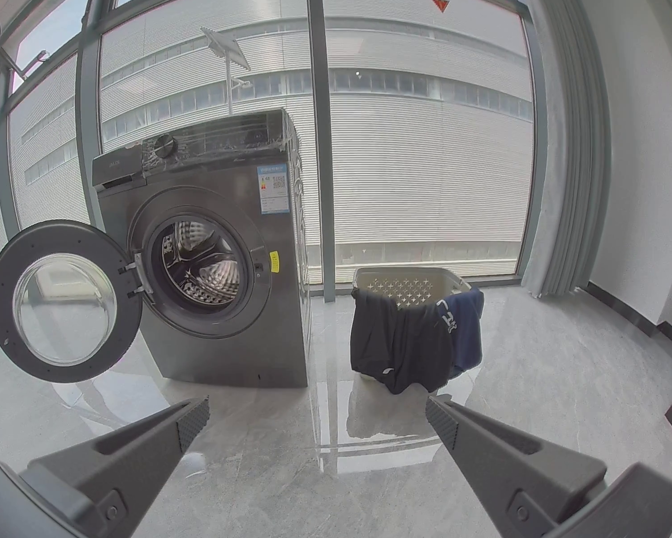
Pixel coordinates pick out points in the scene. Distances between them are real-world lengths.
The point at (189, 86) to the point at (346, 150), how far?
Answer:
Just about 0.97 m.
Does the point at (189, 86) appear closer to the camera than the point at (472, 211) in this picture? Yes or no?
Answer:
Yes
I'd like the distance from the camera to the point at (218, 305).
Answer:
That's 0.65 m.
